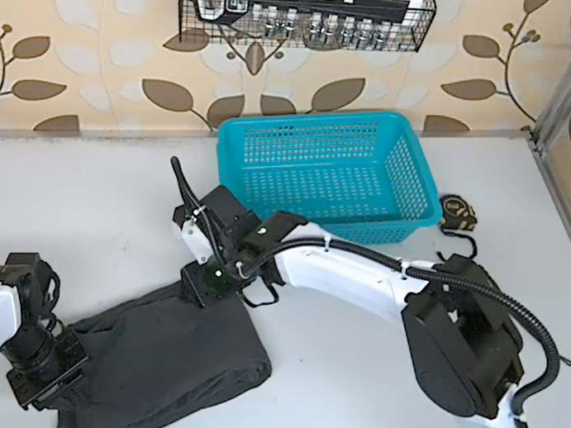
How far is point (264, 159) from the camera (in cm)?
116.8
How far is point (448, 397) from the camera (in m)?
0.560
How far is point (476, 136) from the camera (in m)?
1.238
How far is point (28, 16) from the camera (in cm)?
105.6
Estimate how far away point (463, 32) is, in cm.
108.0
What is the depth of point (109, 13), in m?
1.043
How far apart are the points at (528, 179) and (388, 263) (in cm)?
72.7
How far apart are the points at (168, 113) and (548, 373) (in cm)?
85.8
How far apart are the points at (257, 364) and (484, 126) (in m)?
0.738
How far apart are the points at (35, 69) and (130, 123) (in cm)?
21.3
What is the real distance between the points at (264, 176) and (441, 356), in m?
0.665
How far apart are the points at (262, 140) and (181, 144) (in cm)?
17.3
